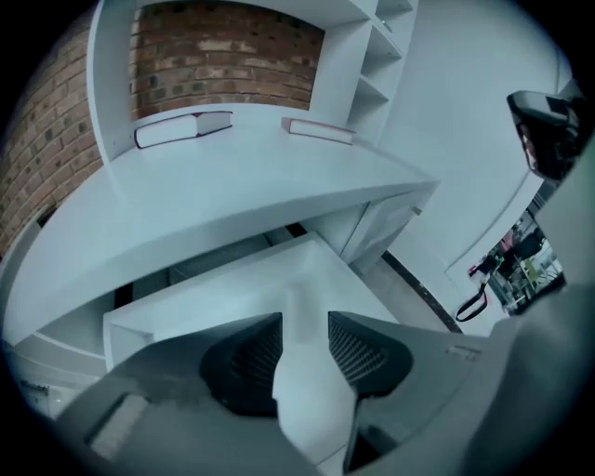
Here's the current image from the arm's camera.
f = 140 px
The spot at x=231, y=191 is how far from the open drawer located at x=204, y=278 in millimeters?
~128 mm
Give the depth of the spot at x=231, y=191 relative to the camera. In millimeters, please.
~77 mm
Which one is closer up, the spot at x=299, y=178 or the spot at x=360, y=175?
the spot at x=299, y=178
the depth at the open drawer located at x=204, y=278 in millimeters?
~148 mm
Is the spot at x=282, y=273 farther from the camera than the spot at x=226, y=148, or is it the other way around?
the spot at x=282, y=273
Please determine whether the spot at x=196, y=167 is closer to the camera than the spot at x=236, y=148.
yes
